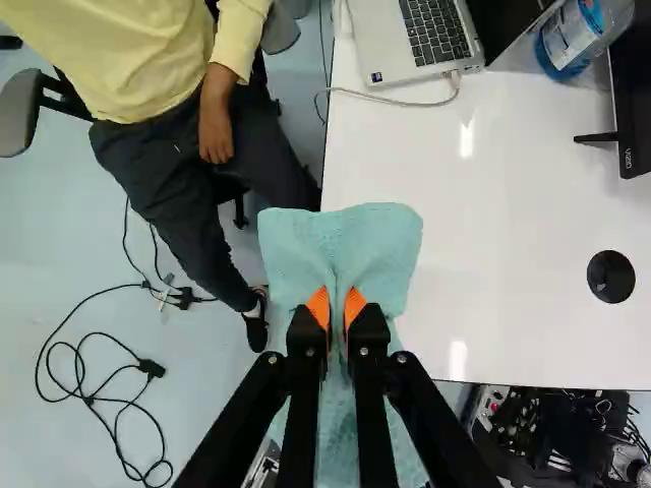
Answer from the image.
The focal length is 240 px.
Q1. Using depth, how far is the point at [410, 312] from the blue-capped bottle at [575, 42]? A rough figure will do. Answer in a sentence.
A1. The estimated distance from the blue-capped bottle at [575, 42] to the point at [410, 312] is 52 cm.

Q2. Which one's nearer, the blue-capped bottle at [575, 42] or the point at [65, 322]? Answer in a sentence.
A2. Of the blue-capped bottle at [575, 42] and the point at [65, 322], the camera is closer to the blue-capped bottle at [575, 42].

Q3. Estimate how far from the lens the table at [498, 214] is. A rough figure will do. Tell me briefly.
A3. The table at [498, 214] sits 41 cm from the camera.

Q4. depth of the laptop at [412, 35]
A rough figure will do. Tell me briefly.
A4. The laptop at [412, 35] sits 44 cm from the camera.

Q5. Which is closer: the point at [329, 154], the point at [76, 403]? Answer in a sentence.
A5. Weighing the point at [329, 154] against the point at [76, 403] for camera distance, the nearer is the point at [329, 154].

